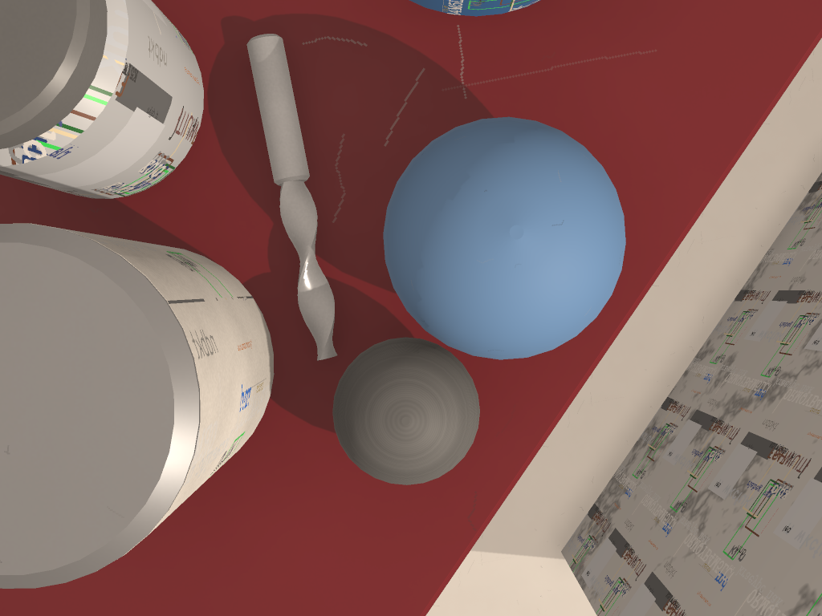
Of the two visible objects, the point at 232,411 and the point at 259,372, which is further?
the point at 259,372

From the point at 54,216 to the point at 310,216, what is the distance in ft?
0.267

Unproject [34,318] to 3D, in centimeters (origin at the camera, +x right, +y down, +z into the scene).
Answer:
(-7.4, 0.2, 18.4)

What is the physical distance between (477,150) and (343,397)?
0.257 ft

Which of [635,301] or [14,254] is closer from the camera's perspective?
[14,254]

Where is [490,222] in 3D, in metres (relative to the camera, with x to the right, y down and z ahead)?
(0.019, -0.021, 0.227)

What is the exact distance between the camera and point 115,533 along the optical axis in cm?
18.5

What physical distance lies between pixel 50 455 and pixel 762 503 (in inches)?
29.27

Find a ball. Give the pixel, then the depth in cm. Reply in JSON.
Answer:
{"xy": [406, 411], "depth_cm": 25.2}

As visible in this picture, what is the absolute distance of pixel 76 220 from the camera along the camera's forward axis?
0.293 metres

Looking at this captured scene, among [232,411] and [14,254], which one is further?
[232,411]

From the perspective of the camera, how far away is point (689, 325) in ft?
3.999

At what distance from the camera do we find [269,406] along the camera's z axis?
0.294 m

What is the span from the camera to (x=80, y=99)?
203 mm

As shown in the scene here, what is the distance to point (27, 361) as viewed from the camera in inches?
7.24

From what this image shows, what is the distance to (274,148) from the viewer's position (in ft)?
0.926

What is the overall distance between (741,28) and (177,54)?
0.172 meters

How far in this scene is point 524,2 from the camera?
0.280 meters
